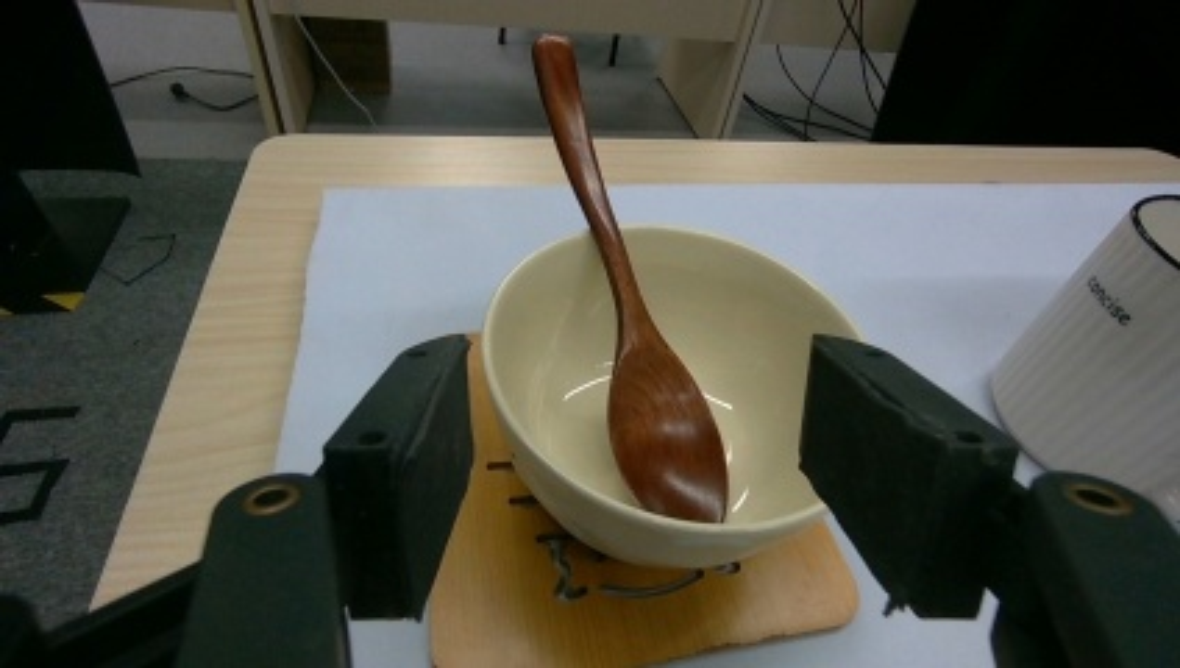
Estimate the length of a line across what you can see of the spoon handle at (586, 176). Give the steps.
Physical size ≈ 10.8 cm
Edge pixels: (546, 38), (628, 322)
Apparent size = √((628 − 546)² + (322 − 38)²) = 296 px
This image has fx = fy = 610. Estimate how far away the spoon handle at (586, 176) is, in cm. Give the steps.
Depth = focal length × physical size / apparent size = 610 × 10.8 / 296 = 22.3 cm
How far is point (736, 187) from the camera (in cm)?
38.5
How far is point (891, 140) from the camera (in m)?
1.574
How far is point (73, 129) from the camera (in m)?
1.060
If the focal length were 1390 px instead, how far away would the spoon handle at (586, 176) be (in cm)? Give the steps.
Depth = focal length × physical size / apparent size = 1390 × 10.8 / 296 = 50.7 cm
